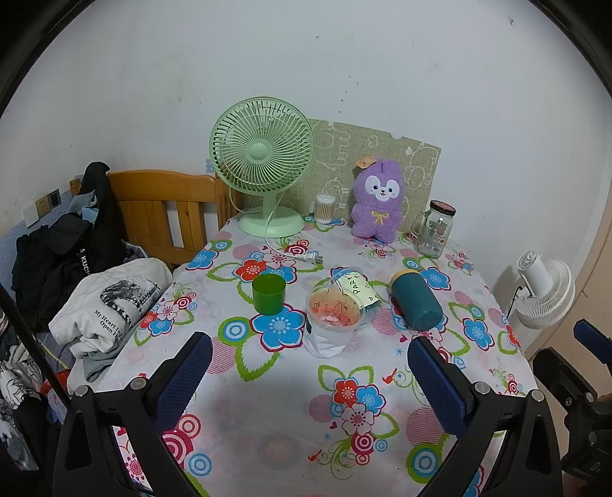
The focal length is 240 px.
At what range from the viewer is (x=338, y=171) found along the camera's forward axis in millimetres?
627

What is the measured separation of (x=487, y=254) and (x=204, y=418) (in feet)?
3.123

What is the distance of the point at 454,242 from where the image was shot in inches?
27.33

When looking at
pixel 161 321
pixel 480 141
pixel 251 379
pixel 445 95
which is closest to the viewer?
pixel 251 379

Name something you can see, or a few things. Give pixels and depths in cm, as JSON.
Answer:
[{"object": "cotton-swab jar", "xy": [324, 208], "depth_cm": 64.2}, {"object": "small green cup", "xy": [269, 293], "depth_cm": 36.7}, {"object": "purple plush toy", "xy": [377, 201], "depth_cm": 56.3}, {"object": "green desk fan", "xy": [263, 168], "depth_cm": 43.7}, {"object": "teal tumbler", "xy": [417, 302], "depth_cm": 34.9}, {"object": "white paper cup", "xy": [331, 325], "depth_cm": 26.2}]

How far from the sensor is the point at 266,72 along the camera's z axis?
1.557ft

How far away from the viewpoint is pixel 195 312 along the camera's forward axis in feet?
1.134

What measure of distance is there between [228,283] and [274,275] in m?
0.099

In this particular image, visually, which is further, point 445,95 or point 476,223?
point 476,223

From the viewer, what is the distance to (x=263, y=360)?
0.969ft

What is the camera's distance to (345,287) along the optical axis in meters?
0.342

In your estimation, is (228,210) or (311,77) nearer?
(311,77)

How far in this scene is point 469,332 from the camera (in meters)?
0.359

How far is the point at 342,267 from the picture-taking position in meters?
0.489

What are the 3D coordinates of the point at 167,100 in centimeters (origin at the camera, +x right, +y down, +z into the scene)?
(-46.0, -54.5, 51.7)

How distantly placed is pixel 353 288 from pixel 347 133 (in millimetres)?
457

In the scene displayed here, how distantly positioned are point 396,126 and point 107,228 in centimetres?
101.8

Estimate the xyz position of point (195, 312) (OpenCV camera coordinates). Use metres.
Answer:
(-0.183, 0.073, 0.347)
